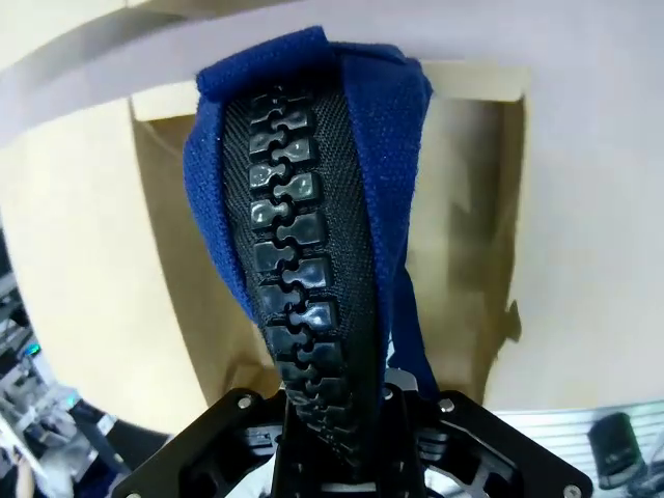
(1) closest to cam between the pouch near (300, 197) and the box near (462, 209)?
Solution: pouch
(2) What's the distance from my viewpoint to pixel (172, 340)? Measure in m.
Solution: 0.220
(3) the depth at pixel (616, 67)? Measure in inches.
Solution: 6.5
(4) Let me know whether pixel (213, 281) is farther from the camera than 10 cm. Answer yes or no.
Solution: yes
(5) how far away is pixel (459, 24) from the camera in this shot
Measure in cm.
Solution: 18.3
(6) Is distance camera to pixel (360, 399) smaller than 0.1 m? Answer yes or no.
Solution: yes
